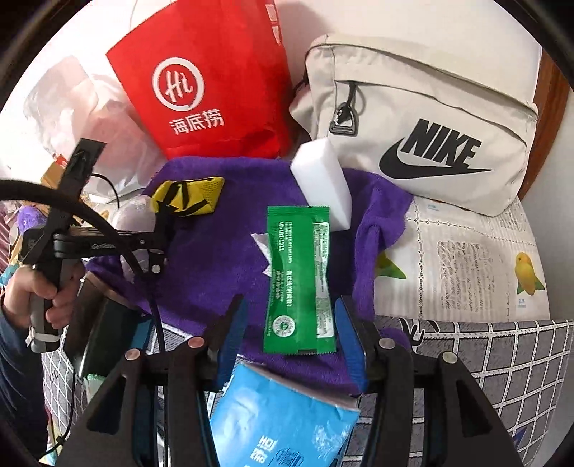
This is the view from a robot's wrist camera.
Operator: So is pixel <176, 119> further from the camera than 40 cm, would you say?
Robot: nope
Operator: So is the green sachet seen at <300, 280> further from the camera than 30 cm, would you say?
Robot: nope
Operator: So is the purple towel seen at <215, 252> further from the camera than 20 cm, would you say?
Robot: yep
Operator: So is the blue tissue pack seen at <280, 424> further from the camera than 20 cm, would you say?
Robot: nope
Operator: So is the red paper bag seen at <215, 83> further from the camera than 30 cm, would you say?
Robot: nope
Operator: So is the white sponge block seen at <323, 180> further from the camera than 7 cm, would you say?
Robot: yep
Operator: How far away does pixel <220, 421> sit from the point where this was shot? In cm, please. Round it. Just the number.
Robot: 11
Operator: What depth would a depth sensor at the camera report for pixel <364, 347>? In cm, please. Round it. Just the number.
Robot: 7
